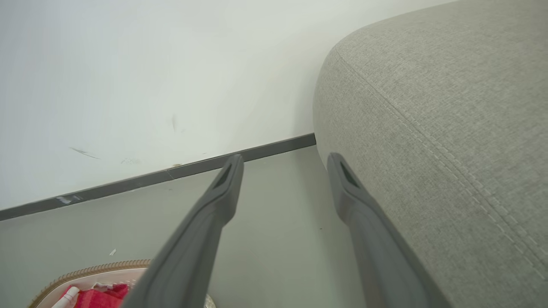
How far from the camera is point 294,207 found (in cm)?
48.9

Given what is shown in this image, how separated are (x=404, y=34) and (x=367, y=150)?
0.452ft

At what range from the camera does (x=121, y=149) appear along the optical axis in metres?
0.515

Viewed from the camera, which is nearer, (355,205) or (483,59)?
(355,205)

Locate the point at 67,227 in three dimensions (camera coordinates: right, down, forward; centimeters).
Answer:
(-58.2, 21.2, 56.7)

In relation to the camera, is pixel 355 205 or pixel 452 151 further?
pixel 452 151

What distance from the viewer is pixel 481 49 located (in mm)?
174

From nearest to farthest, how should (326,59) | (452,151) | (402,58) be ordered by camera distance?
(452,151) → (402,58) → (326,59)

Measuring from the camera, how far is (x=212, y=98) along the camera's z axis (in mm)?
452

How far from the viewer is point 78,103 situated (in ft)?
1.361

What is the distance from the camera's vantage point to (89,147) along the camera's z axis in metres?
0.497

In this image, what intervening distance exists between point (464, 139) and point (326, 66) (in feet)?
0.679

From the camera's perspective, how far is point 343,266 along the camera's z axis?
393mm

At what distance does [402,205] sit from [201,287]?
172 mm

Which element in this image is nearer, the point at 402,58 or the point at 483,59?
the point at 483,59

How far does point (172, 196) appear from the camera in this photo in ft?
1.879

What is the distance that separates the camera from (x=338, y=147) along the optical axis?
0.923ft

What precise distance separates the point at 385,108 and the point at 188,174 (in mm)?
552

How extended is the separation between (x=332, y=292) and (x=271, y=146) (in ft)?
1.164

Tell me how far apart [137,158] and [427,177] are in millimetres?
613

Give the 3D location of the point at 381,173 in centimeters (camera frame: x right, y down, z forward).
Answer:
(10.1, 2.0, 19.9)

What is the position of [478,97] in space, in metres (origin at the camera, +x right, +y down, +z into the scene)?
(0.148, -0.040, 0.148)

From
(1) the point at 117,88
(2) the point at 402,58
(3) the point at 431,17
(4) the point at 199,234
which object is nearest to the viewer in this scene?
(4) the point at 199,234
